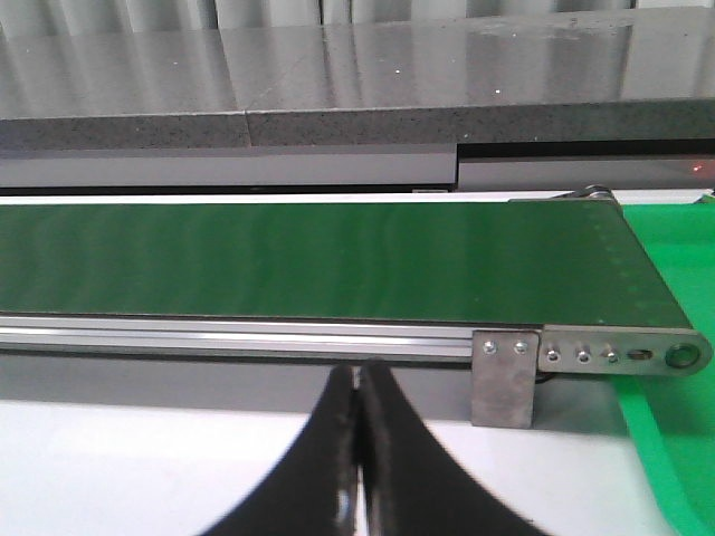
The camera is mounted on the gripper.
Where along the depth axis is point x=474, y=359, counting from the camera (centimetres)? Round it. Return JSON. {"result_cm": 30}
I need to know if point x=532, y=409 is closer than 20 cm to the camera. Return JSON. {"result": false}
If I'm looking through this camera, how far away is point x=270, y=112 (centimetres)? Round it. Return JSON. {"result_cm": 57}
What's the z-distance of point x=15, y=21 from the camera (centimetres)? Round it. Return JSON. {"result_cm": 120}
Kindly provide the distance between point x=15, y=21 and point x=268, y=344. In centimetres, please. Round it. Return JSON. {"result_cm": 127}
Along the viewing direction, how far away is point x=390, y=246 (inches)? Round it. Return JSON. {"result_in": 14}
